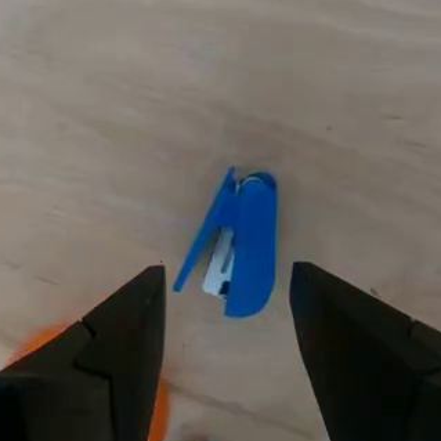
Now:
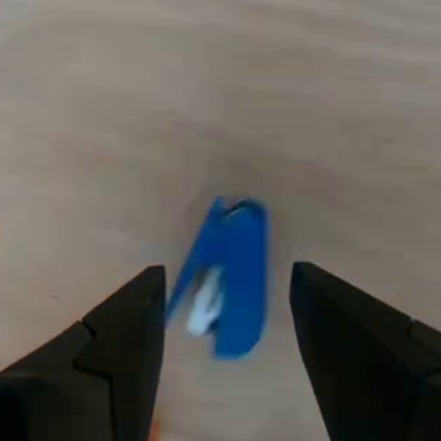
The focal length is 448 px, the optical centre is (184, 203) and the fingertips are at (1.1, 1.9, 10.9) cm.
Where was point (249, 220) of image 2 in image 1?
[261, 190]
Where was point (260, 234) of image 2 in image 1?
[271, 204]
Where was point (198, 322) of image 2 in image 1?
[213, 281]
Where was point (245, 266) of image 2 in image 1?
[256, 233]
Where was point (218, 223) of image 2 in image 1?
[232, 192]
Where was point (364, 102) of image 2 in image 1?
[371, 82]
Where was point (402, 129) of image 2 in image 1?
[407, 107]
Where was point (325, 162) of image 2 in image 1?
[333, 137]
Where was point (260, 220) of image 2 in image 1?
[272, 191]
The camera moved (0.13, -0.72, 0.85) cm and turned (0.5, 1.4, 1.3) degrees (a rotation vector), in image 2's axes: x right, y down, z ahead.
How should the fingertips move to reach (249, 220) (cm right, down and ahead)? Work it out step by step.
In image 1: (261, 190)
Lens distortion: small
Without the rotation = (261, 190) rotated by (-0.5, -1.4, -1.3) degrees = (249, 192)
Parallax in y = 192 − 220 = -28 px
Pixels from centre = 192 − 203 = -11 px
Depth = (focal length × move down − pixels from centre × move ahead) ÷ parallax = (448 × (-0.72) − (-11) × 0.85) ÷ (-28) = (-322.56 − (-9.35)) ÷ (-28) = -313.21 ÷ (-28) = 11.2 cm
Right of the camera = (x − centre x) × depth ÷ focal length = (249 − 184) × 11.2 ÷ 448 = 1.6 cm
Down from the camera = (y − centre y) × depth ÷ focal length = (220 − 203) × 11.2 ÷ 448 = 0.4 cm
From the fingertips = (right, down, depth) − fingertips = (1.6, 0.4, 11.2) − (1.1, 1.9, 10.9) = (0.5, -1.5, 0.3) cm
Between the fingers? maybe
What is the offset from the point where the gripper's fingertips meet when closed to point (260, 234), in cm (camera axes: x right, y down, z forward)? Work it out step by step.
In image 1: (271, 204)
Lens distortion: small
Without the rotation = (271, 204) rotated by (-0.5, -1.4, -1.3) degrees = (260, 206)
Parallax in y = 206 − 234 = -28 px
Pixels from centre = 206 − 203 = 3 px
Depth = (focal length × move down − pixels from centre × move ahead) ÷ parallax = (448 × (-0.72) − 3 × 0.85) ÷ (-28) = (-322.56 − 2.55) ÷ (-28) = -325.11 ÷ (-28) = 11.6 cm
Right of the camera = (x − centre x) × depth ÷ focal length = (260 − 184) × 11.6 ÷ 448 = 2.0 cm
Down from the camera = (y − centre y) × depth ÷ focal length = (234 − 203) × 11.6 ÷ 448 = 0.8 cm
From the fingertips = (right, down, depth) − fingertips = (2.0, 0.8, 11.6) − (1.1, 1.9, 10.9) = (0.9, -1.1, 0.7) cm
Between the fingers? maybe
